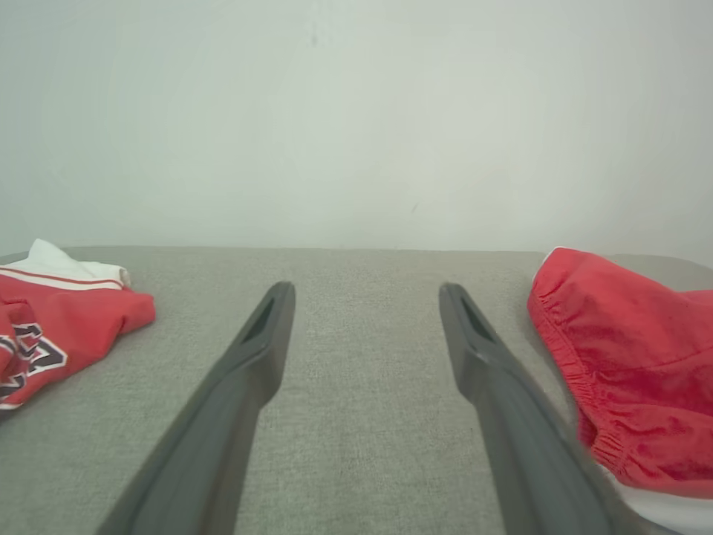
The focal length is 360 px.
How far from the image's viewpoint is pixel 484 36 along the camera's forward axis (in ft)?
1.78

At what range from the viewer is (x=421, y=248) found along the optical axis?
2.215ft

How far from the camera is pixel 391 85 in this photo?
0.55 m

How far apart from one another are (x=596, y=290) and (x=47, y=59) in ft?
2.26

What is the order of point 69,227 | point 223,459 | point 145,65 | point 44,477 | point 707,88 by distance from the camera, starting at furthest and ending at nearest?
1. point 707,88
2. point 69,227
3. point 145,65
4. point 44,477
5. point 223,459

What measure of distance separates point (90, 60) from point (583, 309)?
646mm

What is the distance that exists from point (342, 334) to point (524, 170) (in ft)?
1.74

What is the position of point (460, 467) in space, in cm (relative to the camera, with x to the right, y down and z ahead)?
(6.1, 11.6, 20.1)

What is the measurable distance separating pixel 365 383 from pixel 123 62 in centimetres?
53.5

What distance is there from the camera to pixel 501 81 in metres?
0.57

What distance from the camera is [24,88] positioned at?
0.47 metres

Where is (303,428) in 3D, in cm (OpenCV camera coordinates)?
(-3.2, 9.8, 21.2)

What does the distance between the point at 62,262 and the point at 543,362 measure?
42.7 centimetres

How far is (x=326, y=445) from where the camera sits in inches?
8.06

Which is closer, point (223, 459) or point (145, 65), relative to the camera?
point (223, 459)

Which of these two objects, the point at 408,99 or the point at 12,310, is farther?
the point at 408,99

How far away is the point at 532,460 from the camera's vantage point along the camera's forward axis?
0.195ft

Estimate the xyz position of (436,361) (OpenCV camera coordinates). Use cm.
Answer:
(6.2, 7.2, 27.2)

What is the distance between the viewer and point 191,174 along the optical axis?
55.4 centimetres

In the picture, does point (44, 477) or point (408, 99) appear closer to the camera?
point (44, 477)

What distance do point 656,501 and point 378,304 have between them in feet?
0.76

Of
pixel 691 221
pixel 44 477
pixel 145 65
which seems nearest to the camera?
pixel 44 477

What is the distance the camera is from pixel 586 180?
67.6cm
